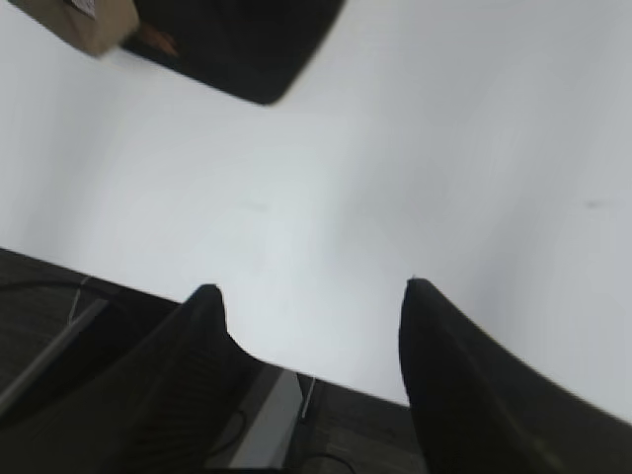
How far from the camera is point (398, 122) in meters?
0.344

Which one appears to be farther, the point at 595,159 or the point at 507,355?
the point at 595,159

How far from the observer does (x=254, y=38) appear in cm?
31.0

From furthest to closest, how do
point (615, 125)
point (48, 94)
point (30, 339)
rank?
point (30, 339) → point (48, 94) → point (615, 125)

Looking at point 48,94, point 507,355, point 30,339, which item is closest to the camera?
point 507,355

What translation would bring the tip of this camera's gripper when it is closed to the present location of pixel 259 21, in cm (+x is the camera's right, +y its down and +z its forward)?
(-3.5, -14.8, 18.1)

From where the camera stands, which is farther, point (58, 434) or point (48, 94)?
point (48, 94)

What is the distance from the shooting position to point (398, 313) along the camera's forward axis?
0.347m

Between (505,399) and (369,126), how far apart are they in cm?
29.0

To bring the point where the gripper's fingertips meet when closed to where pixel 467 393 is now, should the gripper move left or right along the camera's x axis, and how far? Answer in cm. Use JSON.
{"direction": "right", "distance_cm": 2.6}

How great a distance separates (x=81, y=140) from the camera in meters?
0.376

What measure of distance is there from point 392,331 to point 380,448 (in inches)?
27.84

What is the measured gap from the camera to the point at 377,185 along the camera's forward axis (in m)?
0.347

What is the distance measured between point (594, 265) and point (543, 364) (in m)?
0.076

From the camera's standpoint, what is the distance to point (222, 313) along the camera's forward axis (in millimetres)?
119

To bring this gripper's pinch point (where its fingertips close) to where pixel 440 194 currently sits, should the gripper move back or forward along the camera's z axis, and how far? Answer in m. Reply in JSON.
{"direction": "forward", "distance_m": 0.220}

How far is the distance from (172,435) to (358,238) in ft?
0.904

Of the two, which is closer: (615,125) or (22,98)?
(615,125)

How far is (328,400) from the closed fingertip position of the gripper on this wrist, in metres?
0.890

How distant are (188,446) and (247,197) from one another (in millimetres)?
276

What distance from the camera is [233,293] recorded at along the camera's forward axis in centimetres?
36.2

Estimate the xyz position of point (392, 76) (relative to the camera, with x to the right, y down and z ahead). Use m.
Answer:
(0.053, -0.101, 0.344)

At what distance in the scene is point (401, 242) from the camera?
345 mm

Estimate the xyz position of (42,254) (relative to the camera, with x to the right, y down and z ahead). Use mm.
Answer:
(-215, 28, 382)

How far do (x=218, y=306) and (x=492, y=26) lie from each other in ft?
1.002

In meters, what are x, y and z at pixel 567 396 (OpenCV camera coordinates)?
(0.038, 0.027, 0.075)

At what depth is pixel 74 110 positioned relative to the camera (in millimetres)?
376
